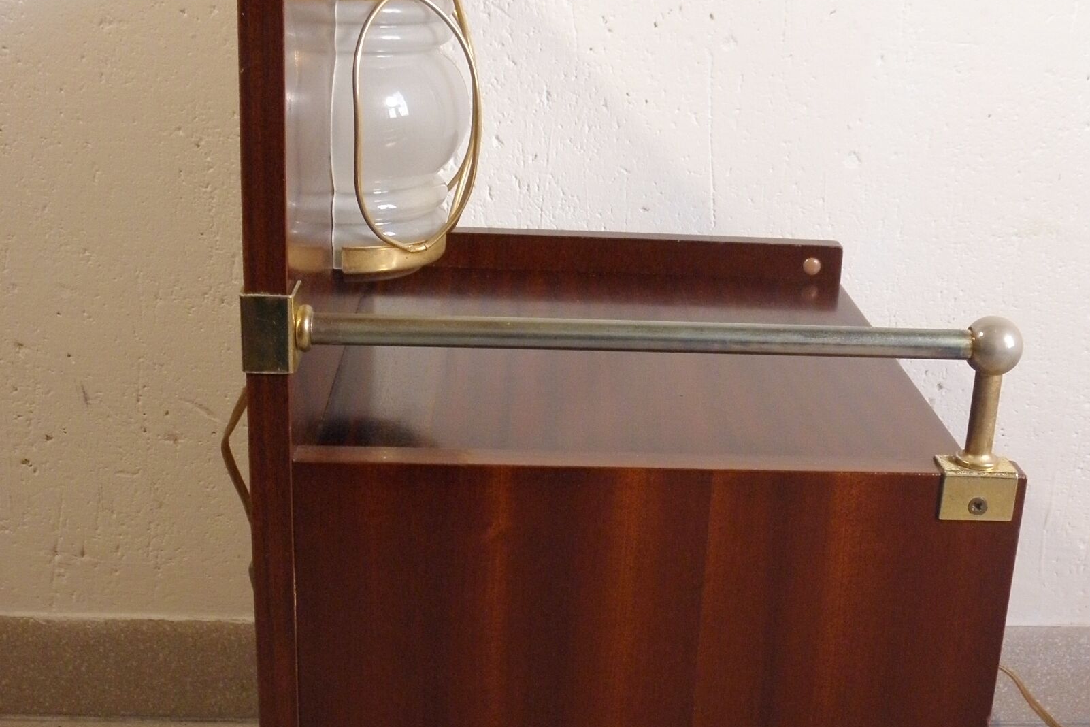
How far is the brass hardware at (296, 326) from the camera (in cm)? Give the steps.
Opposite edges: (230, 410), (998, 405)
True span: about 30.5 cm
Apparent span = sqrt((998 - 230)^2 + (410 - 405)^2) = 768 px
Focal length: about 1510 px
Distance from the camera = focal length * true span / apparent span = 1510 * 30.5 / 768 = 60.0 cm
